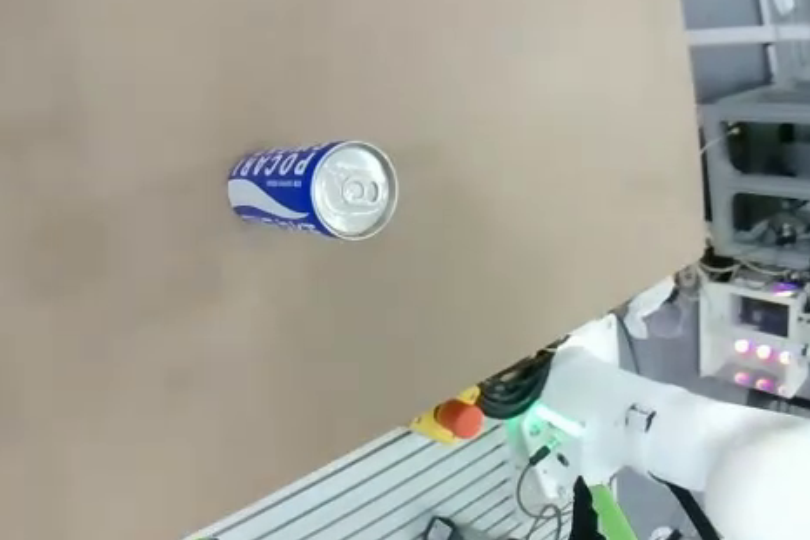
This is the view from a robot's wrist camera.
**Question:** Wider than 6.8cm? I mean the can seen at (314, 190).
A: Yes
B: No
**Answer:** B

**Question:** What's the depth of the can seen at (314, 190) in this frame?
A: 30.8cm
B: 47.2cm
**Answer:** A

